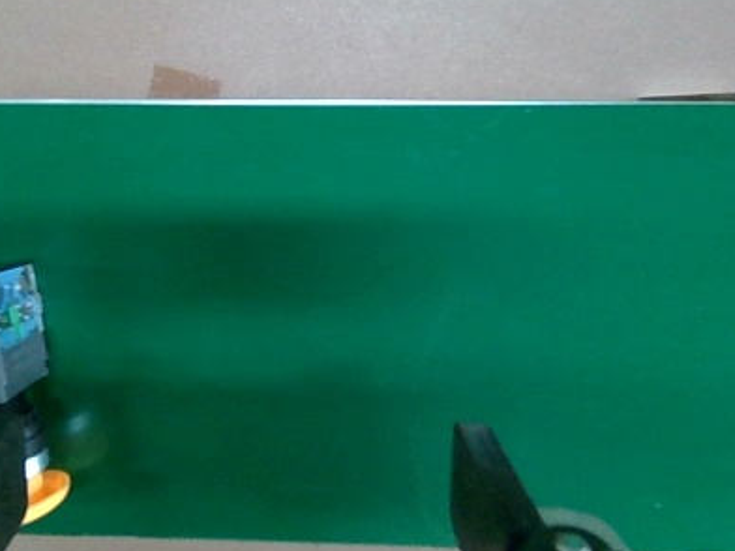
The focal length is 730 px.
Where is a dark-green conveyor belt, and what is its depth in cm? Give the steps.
Pixel: (439, 283)
Opposite edges: (288, 541), (289, 108)
Span in the image = √((289 − 288)² + (541 − 108)²) = 433 px
Physical span ≈ 14.5 cm
Distance from the camera = focal length × physical span ÷ span in the image = 730 × 14.5 ÷ 433 = 24.4 cm
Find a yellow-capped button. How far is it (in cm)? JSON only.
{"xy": [47, 491], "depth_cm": 23.6}
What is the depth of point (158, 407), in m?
0.242
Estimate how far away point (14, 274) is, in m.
0.223
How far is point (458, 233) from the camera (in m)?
0.232
